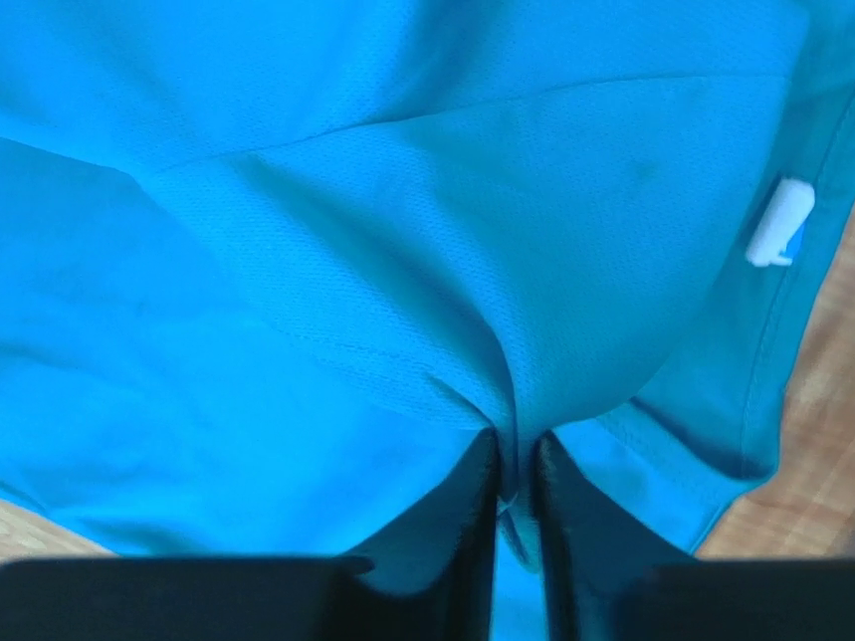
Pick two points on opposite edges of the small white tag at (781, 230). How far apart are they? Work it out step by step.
Actual span: about 2.7 cm
Edge pixels: (763, 267), (806, 182)
Apparent span = sqrt((806 - 763)^2 + (267 - 182)^2) = 95 px
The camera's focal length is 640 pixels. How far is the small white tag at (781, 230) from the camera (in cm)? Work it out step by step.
Depth = focal length * actual span / apparent span = 640 * 2.7 / 95 = 18.2 cm
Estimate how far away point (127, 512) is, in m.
0.274
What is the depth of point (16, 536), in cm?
30.1
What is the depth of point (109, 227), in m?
0.241
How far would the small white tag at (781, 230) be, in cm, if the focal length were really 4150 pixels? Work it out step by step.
Depth = focal length * actual span / apparent span = 4150 * 2.7 / 95 = 117.9 cm
